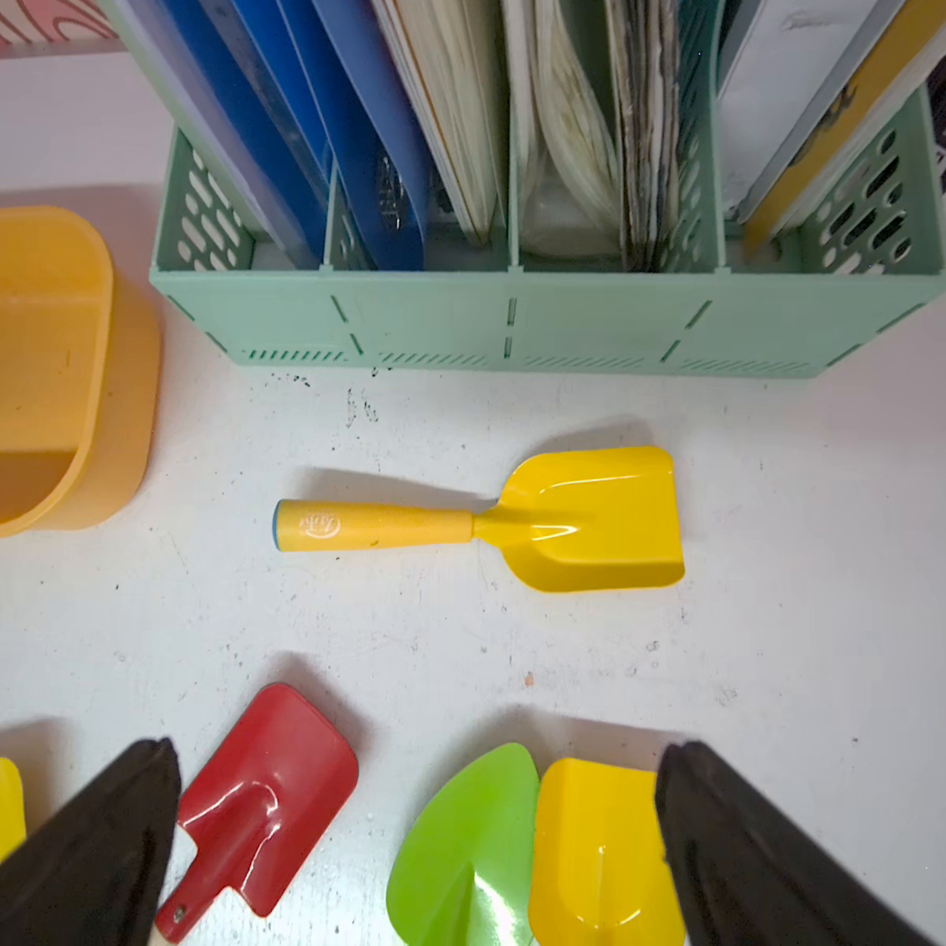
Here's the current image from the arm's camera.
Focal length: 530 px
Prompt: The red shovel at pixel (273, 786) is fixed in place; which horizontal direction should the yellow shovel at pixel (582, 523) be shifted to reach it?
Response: left

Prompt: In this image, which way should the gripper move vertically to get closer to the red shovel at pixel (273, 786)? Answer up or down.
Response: down

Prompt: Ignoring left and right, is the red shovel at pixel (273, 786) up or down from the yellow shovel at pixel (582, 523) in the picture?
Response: down

